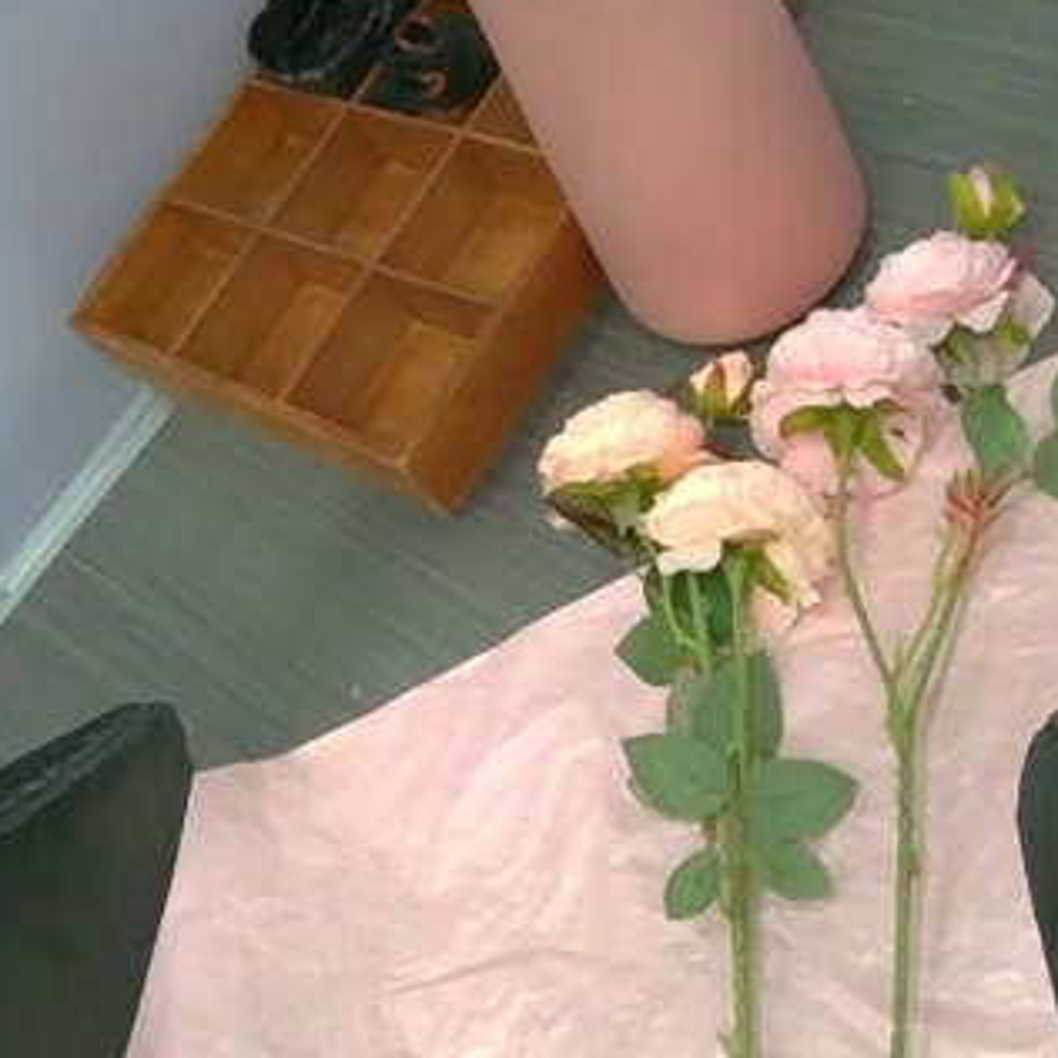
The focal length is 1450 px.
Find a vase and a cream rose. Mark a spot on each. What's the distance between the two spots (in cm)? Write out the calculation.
Vase: at (641, 31), depth ≈ 51.1 cm
Cream rose: at (738, 507), depth ≈ 56.4 cm
Gap across the image ≈ 17.0 cm
Depth gap = 56.4 - 51.1 = 5.3 cm
Straight-line distance = √(gap across the image² + depth gap²) = √(17.0² + 5.3²) = 17.8 cm
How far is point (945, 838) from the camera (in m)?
0.524
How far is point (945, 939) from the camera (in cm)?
50.8
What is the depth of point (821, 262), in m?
0.630
